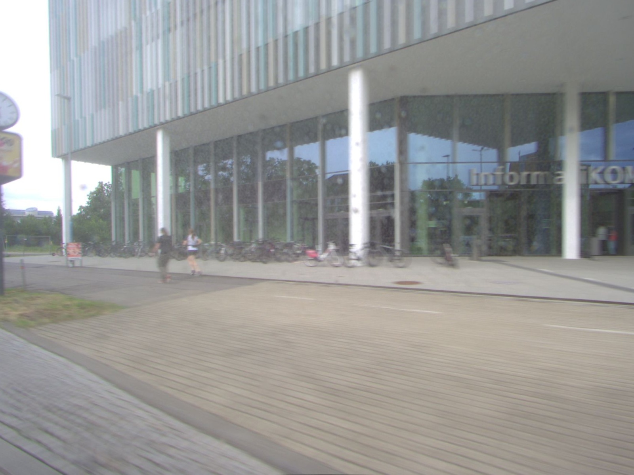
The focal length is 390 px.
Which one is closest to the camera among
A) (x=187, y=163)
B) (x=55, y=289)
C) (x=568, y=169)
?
(x=55, y=289)

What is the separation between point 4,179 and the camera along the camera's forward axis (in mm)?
10148

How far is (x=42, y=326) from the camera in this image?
6999 millimetres

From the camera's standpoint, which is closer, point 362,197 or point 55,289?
point 55,289

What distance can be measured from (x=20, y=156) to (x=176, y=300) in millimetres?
6305

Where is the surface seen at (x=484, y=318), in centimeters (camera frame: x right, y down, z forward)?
(274, 128, 631)

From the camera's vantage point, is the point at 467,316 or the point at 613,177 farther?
the point at 613,177

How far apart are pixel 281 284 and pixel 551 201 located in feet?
53.8

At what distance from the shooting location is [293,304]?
8.02 meters

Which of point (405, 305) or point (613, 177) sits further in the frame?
point (613, 177)

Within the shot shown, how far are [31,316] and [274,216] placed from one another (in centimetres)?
5913

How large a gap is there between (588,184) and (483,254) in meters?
6.21

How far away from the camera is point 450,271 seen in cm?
1305

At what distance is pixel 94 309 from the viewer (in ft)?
26.7

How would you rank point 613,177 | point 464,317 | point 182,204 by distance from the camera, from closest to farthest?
point 464,317 → point 613,177 → point 182,204

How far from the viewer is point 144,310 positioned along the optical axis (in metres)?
7.96

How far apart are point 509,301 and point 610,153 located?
53.0 ft

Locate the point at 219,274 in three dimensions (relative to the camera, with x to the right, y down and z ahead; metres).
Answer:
(-3.65, 1.34, 14.58)

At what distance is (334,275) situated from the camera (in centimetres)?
1318

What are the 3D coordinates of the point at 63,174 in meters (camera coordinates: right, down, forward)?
(-21.57, -5.13, 33.61)

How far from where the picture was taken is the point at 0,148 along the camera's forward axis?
34.7 feet

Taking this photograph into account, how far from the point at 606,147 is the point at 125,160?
35.1 meters

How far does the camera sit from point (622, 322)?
5860 mm
